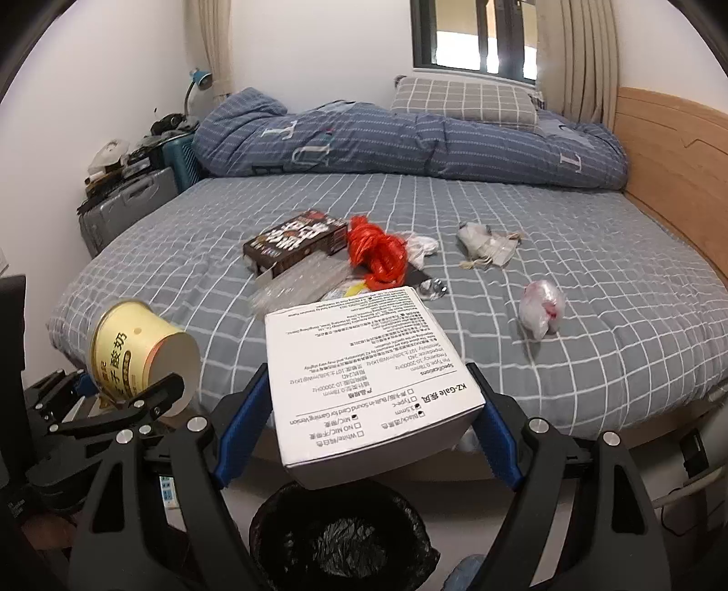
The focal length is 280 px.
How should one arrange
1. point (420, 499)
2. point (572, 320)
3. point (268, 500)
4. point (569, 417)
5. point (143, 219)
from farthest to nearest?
point (143, 219), point (420, 499), point (268, 500), point (572, 320), point (569, 417)

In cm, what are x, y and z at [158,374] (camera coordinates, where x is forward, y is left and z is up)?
(13.6, 13.6, -5.0)

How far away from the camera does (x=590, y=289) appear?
357 millimetres

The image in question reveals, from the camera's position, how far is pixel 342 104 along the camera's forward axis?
2.920 feet

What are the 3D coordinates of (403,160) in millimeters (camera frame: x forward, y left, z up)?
(852, -110, 450)

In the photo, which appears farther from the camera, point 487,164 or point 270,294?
point 487,164

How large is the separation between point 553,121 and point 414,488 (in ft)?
4.70

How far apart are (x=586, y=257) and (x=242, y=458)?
60.1 cm

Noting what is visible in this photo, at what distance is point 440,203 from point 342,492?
68.1 centimetres

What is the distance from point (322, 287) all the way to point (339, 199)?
1.398 feet

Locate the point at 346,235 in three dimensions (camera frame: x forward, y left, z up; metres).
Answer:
(0.451, 0.040, 0.099)

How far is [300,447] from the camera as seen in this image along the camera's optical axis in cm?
7.2

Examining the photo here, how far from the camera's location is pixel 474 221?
0.57 meters

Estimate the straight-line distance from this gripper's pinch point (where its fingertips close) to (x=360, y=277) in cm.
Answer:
26.7

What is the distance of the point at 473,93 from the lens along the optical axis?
2.904 ft

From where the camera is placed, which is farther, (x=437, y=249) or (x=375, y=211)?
(x=375, y=211)

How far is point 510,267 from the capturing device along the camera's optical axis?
41.0 cm

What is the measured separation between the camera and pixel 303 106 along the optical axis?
1151mm

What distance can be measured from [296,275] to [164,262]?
33.5 centimetres

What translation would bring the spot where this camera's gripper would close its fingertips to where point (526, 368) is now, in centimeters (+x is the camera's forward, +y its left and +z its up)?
(13.3, -16.7, -4.1)

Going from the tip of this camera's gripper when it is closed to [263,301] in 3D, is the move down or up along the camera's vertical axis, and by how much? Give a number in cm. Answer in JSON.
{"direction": "up", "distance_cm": 3.0}

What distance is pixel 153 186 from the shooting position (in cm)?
81.1

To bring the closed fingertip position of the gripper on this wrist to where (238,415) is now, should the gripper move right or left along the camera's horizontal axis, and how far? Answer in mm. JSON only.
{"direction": "left", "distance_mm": 42}

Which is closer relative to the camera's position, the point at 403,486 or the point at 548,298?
the point at 548,298

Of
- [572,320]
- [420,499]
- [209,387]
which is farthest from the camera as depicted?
[420,499]

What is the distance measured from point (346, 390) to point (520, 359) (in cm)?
25.4

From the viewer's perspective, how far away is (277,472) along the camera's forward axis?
604 mm
